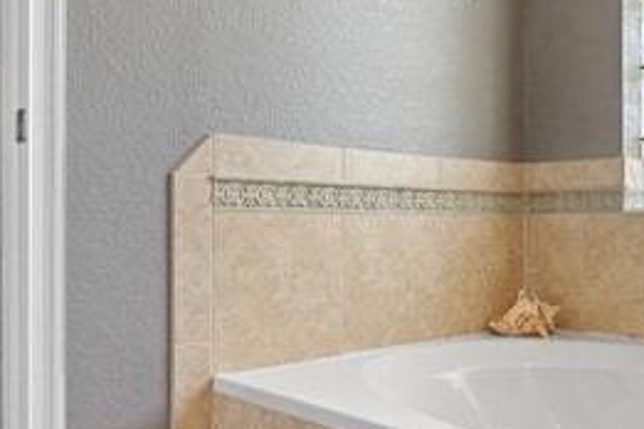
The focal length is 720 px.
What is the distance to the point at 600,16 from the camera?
2.05 meters

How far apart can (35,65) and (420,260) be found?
41.1 inches

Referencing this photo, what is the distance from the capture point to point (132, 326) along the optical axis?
1.53 metres

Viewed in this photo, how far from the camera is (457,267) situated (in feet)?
6.81

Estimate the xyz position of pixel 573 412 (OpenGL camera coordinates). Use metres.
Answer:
(0.63, -0.50, -1.73)

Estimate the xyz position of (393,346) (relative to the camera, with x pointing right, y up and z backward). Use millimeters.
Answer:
(198, -350, -1905)

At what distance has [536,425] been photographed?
173cm

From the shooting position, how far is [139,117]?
1541 millimetres

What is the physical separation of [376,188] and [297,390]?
0.65 meters

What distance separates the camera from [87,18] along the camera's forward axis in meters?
1.49

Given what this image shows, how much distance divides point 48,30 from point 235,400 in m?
0.80

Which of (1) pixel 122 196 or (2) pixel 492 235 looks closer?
(1) pixel 122 196

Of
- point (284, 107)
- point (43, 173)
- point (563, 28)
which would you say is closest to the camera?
point (43, 173)

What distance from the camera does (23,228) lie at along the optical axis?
1438 mm

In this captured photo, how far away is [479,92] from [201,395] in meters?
1.20

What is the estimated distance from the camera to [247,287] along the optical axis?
1.66 m

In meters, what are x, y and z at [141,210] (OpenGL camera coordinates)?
(-0.35, 0.01, -1.54)

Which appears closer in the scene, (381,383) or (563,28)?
(381,383)

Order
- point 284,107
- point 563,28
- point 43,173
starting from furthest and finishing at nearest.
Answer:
point 563,28 > point 284,107 > point 43,173

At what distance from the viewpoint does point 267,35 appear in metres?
1.72

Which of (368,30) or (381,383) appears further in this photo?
(368,30)

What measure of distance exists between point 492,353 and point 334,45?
0.89 metres

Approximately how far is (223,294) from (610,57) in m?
1.30
